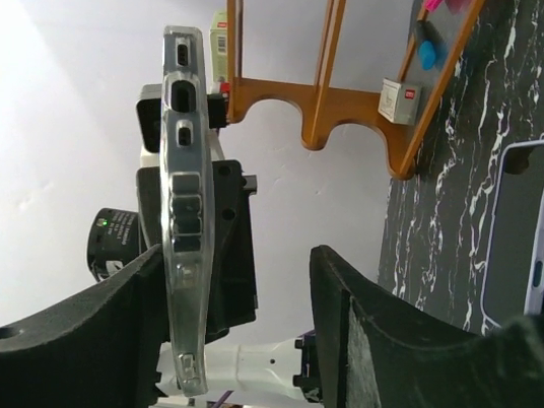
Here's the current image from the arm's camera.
(1) Who's closer to the camera, the spot at [538, 48] or the spot at [483, 162]?
Solution: The closer one is the spot at [538, 48].
(2) Is it the case that the spot at [247, 264] is closer to the camera than the spot at [42, 82]?
Solution: Yes.
(3) distance camera the spot at [234, 173]
Use centimeters.
Solution: I'd say 27.3 centimetres.
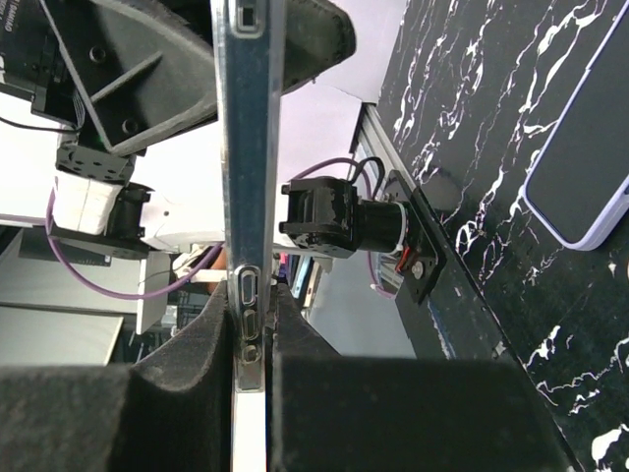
(4) Who's closer to the camera, the spot at [294, 379] or the spot at [626, 182]?
Solution: The closer one is the spot at [294, 379].
(5) Is it the case that the spot at [510, 225] is closer to the camera than the spot at [316, 88]?
Solution: Yes.
(6) distance camera the spot at [446, 95]
Use centimeters.
Solution: I'd say 47.5 centimetres.
